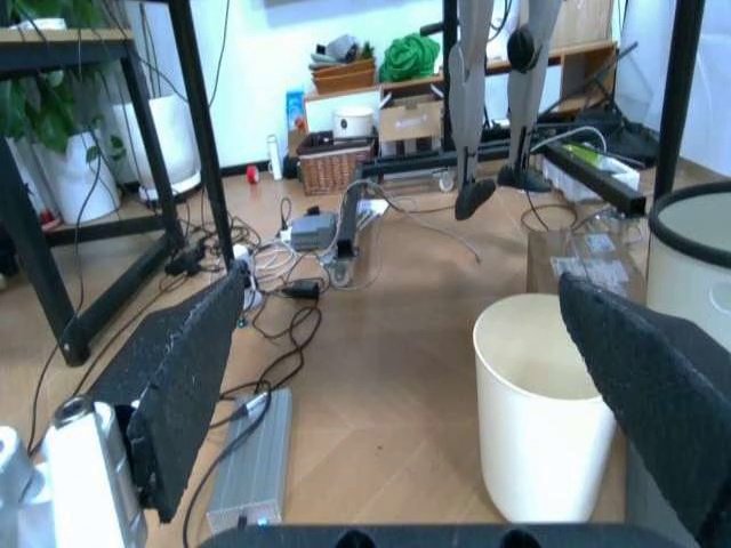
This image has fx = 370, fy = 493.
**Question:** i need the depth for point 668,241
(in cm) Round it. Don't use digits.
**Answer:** Forty centimetres

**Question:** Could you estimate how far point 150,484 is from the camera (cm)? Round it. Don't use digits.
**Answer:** Seven centimetres

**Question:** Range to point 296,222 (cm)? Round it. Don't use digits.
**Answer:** One hundred sixty-four centimetres

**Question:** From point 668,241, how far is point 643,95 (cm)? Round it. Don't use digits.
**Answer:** One hundred ninety-seven centimetres

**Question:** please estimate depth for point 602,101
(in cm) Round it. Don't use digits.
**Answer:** Two hundred five centimetres

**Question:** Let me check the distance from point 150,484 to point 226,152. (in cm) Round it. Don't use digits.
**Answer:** Two hundred eighty-six centimetres

